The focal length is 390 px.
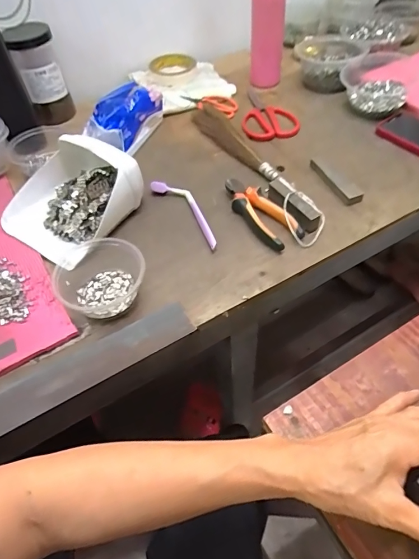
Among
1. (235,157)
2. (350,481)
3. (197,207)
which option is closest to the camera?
(350,481)

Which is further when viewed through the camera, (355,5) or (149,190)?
(355,5)

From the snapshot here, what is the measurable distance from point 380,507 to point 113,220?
43.8 cm

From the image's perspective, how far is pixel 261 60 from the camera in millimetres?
776

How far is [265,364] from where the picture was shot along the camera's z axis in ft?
4.17

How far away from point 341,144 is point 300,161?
0.09 meters

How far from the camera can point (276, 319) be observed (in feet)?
4.16

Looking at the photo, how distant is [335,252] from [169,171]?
12.05 inches

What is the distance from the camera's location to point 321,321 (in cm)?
126.6

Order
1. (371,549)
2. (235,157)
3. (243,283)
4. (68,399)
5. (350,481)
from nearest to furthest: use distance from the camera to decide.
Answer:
1. (350,481)
2. (371,549)
3. (68,399)
4. (243,283)
5. (235,157)

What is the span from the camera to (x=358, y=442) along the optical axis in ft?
0.94

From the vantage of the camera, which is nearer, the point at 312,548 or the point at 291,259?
the point at 291,259

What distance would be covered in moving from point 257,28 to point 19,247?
0.59 m

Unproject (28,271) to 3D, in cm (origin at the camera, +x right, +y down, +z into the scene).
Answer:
(-24.0, -1.1, 51.7)

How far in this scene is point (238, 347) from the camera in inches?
22.47

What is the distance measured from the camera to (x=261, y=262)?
520 millimetres

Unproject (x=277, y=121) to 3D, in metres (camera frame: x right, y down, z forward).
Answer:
(0.123, -0.285, 0.704)

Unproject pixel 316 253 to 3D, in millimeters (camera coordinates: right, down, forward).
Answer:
(144, -35, 522)

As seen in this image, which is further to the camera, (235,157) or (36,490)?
(235,157)

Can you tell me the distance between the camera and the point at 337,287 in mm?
1290

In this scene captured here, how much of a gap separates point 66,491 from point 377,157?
0.63m

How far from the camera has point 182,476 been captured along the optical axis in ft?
0.96

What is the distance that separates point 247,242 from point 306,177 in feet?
0.55
